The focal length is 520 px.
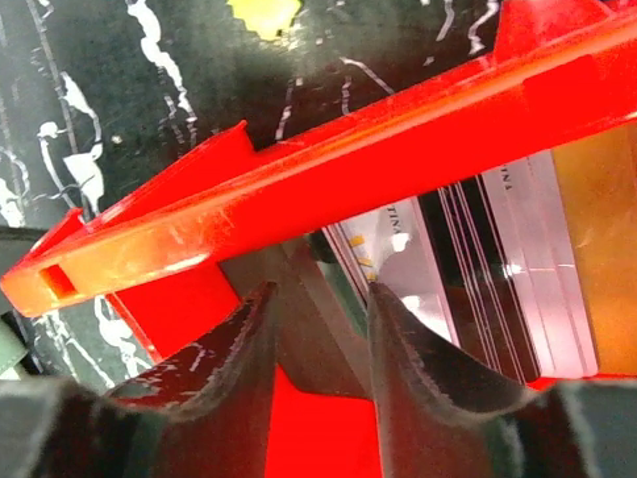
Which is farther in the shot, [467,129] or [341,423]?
[341,423]

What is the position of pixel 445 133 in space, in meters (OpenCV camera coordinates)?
(0.020, -0.016, 0.079)

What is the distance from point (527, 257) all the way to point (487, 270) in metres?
0.012

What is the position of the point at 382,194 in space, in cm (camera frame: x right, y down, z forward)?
(1.1, -0.8, 8.7)

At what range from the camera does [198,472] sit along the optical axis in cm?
5.8

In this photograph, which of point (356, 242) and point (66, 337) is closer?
point (356, 242)

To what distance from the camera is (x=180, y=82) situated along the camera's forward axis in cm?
15.7

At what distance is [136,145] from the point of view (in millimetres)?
175

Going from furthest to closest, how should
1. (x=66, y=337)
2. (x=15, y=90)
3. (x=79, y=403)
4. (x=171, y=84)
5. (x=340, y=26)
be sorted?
(x=66, y=337)
(x=15, y=90)
(x=171, y=84)
(x=340, y=26)
(x=79, y=403)

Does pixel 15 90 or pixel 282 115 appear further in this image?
pixel 15 90

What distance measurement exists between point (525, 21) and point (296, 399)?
151 mm

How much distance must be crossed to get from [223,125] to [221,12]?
0.109 ft

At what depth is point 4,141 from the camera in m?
0.193

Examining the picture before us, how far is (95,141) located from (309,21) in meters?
0.090

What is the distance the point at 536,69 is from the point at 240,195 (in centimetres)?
5.4

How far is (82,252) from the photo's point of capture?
10.1 cm

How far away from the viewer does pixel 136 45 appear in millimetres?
155

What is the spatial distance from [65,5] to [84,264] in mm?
99

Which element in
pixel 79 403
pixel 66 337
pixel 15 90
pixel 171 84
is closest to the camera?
pixel 79 403

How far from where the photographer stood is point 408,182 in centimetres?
8.4

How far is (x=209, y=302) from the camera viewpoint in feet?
0.557

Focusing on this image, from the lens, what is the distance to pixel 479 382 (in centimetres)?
7.7

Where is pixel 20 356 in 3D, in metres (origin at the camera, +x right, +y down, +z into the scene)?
(-0.147, 0.058, 0.256)
